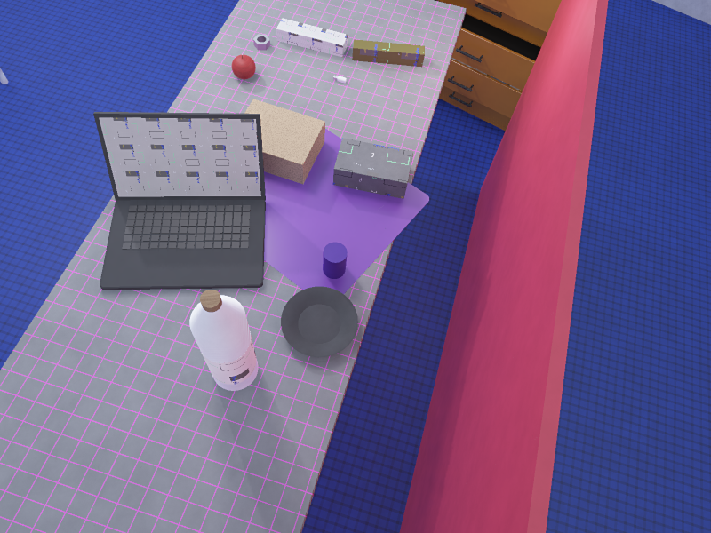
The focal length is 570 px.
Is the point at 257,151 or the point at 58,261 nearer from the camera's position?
the point at 257,151

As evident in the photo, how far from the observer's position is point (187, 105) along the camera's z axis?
1.423 metres

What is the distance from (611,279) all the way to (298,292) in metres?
1.499

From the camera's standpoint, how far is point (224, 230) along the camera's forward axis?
4.051 ft

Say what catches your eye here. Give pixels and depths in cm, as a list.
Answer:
- bottle (224, 340): 87.3 cm
- nut (261, 42): 155.3 cm
- plate (319, 322): 115.4 cm
- box (388, 52): 151.3 cm

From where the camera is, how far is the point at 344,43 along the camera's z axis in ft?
4.997

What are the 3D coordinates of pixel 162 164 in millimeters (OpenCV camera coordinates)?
(-414, -218, 1211)

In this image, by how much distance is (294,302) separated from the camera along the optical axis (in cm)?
115.9

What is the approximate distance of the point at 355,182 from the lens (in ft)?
4.287

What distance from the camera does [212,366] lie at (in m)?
0.970

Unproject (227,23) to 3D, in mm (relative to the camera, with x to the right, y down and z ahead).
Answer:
(-357, -679, 1582)

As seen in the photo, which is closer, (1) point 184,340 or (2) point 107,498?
(2) point 107,498

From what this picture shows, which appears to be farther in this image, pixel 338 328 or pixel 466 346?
pixel 466 346

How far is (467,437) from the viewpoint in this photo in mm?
1094

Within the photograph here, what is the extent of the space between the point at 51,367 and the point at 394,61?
1.114 m

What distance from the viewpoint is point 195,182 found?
1243 millimetres

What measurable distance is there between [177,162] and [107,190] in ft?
3.869

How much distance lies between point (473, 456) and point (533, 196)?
1.715 ft
